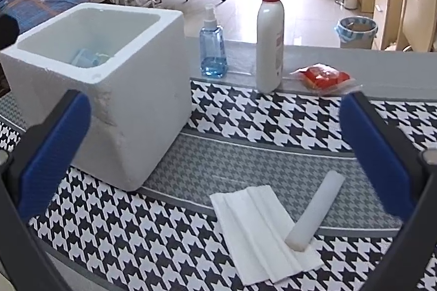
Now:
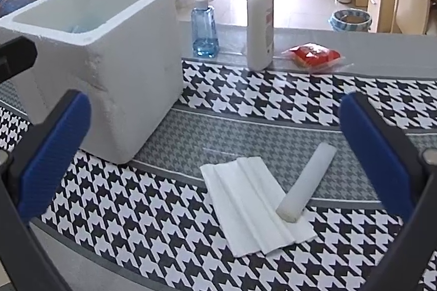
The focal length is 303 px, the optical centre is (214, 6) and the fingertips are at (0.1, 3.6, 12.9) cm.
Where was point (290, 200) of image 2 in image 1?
[298, 229]
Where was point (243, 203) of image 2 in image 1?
[252, 233]
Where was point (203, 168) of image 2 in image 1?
[213, 197]
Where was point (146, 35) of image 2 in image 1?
[154, 64]
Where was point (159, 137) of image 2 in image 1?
[168, 163]
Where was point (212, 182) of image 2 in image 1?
[222, 212]
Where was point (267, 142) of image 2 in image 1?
[276, 169]
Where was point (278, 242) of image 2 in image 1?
[286, 270]
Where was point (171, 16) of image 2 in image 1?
[179, 40]
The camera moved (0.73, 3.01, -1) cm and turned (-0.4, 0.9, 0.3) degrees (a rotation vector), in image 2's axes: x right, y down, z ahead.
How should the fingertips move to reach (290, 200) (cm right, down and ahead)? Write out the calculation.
Match in image 1: (298, 229)
Lens distortion: too large to triangulate
Depth ≈ 23.7 cm
Right of the camera ≈ 7.2 cm
Down from the camera ≈ 18.3 cm
From the fingertips = (right, down, depth) - fingertips = (7.2, 18.3, 23.7) - (0.1, 3.6, 12.9) = (7.1, 14.7, 10.8) cm
If I closed now, would that point be between the fingertips? no
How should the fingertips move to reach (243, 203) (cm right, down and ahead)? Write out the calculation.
Match in image 1: (252, 233)
Lens distortion: too large to triangulate
Depth ≈ 24.2 cm
Right of the camera ≈ 2.7 cm
Down from the camera ≈ 18.7 cm
From the fingertips = (right, down, depth) - fingertips = (2.7, 18.7, 24.2) - (0.1, 3.6, 12.9) = (2.6, 15.1, 11.3) cm
If I closed now, would that point be between the fingertips? no
